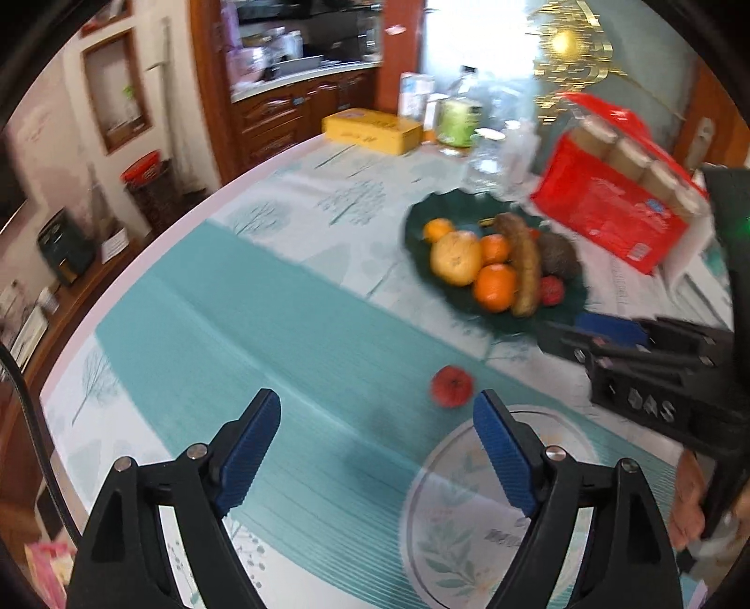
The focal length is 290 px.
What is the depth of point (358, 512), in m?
0.175
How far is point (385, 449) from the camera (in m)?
0.204
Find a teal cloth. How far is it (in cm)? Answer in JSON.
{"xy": [222, 320], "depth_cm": 25.9}
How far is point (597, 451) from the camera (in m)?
0.197
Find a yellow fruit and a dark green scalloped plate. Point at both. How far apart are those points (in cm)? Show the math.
Yellow fruit: pixel (457, 254), depth ≈ 25.8 cm
Dark green scalloped plate: pixel (462, 208), depth ≈ 36.2 cm
Offset in the image plane ≈ 10.0 cm
Depth offset = 36.2 - 25.8 = 10.4 cm
Total distance = √(offset in the image plane² + depth offset²) = √(10.0² + 10.4²) = 14.4 cm
